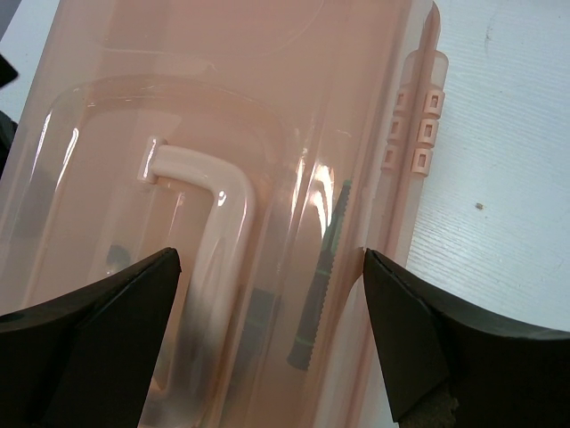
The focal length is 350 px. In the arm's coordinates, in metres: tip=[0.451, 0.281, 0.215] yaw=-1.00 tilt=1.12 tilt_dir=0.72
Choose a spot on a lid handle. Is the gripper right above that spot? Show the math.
Lid handle: at (218, 222)
Going straight down, the gripper lands at: (272, 258)
Error right in the image ≈ -0.017 m
Error up in the image ≈ 0.013 m
Image right, in the arm's axes = (cos(yaw), sin(yaw)) = (cos(-1.00), sin(-1.00)) = (0.540, -0.841)
Image up, in the arm's axes = (-sin(yaw), cos(yaw)) = (0.841, 0.540)
Move = error right × image right + error up × image up = -0.017 × (0.540, -0.841) + 0.013 × (0.841, 0.540) = (0.002, 0.021) m
Goal = tip + move = (0.451, 0.281) + (0.002, 0.021) = (0.453, 0.302) m
Length of the move = √(0.002² + 0.021²) = 0.021 m
Lined up (within 0.02 m)? 0.021 ≥ 0.02, so no
